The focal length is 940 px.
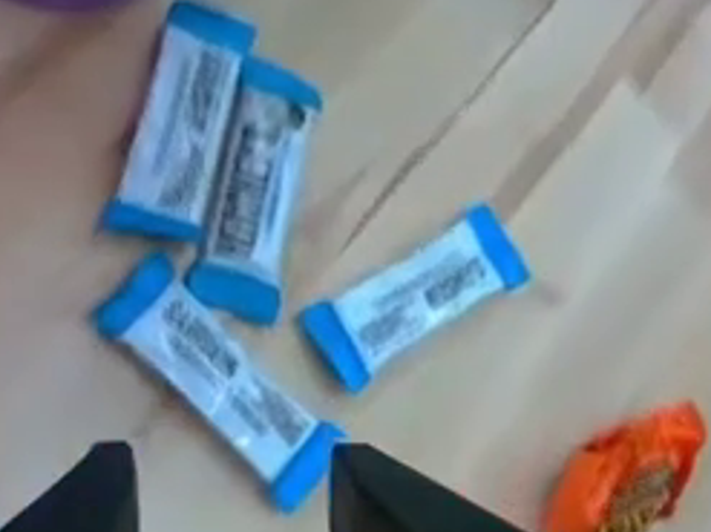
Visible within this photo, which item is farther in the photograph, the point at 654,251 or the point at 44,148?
the point at 654,251

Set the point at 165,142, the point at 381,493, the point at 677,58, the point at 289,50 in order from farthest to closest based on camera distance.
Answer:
the point at 677,58 > the point at 289,50 > the point at 165,142 > the point at 381,493

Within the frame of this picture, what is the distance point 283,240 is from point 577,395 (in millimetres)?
141

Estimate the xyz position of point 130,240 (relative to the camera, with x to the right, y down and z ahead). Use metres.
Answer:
(-0.076, -0.009, 0.310)

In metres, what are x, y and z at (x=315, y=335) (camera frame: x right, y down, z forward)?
(-0.015, 0.024, 0.331)

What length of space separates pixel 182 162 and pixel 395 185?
0.300 feet

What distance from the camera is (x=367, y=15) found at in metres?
0.385

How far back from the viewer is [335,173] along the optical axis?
1.179 feet

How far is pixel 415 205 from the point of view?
0.375 metres

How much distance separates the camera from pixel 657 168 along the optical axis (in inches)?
17.66

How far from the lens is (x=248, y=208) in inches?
12.95

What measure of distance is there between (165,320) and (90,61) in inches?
3.78

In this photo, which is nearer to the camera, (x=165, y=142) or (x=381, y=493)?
(x=381, y=493)

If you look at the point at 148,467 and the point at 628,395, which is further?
the point at 628,395

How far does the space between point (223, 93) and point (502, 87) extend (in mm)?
132

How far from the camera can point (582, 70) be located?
1.441ft

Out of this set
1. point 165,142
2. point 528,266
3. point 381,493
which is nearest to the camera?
point 381,493

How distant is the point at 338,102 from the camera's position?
1.207 ft

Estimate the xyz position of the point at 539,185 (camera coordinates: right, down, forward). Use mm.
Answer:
(73, -33, 411)

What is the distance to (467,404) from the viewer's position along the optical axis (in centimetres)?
36.6

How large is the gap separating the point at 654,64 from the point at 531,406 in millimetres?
179

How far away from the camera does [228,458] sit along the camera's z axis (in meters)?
0.310

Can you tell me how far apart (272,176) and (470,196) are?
3.62 inches
